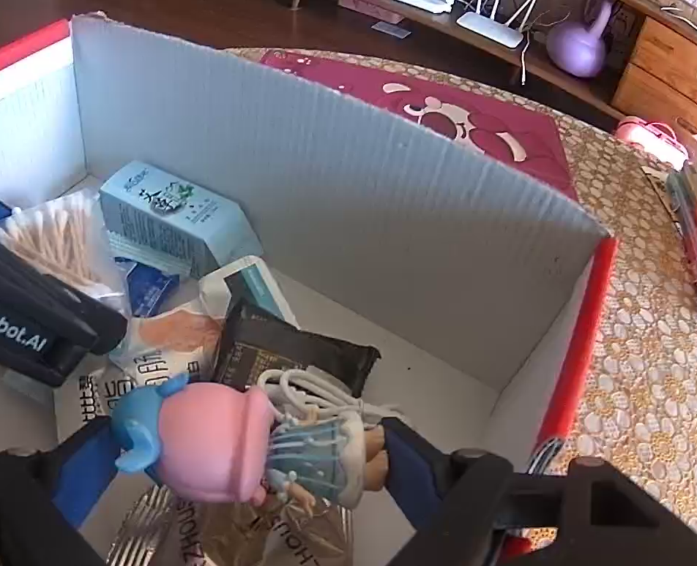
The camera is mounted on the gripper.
- pixel [229, 338] observed depth (cm): 21.0
- camera-to-pixel [89, 132] distance (cm): 28.5
- pixel [81, 41] z-depth (cm): 24.3
- farther one between pixel [357, 296] and pixel [316, 154]: pixel [357, 296]
- depth at pixel [118, 108] (cm): 26.4
- pixel [595, 275] depth (from camera) (cm): 17.0
